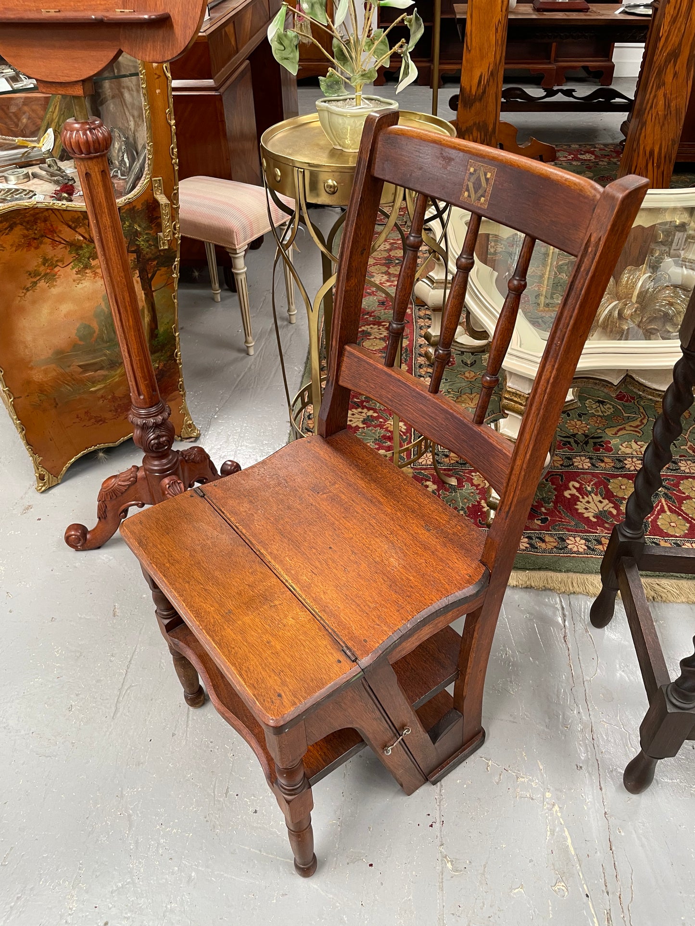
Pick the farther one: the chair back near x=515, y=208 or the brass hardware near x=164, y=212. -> brass hardware
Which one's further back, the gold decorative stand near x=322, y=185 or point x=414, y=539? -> gold decorative stand near x=322, y=185
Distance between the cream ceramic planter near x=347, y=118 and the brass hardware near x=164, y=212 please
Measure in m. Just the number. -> 0.46
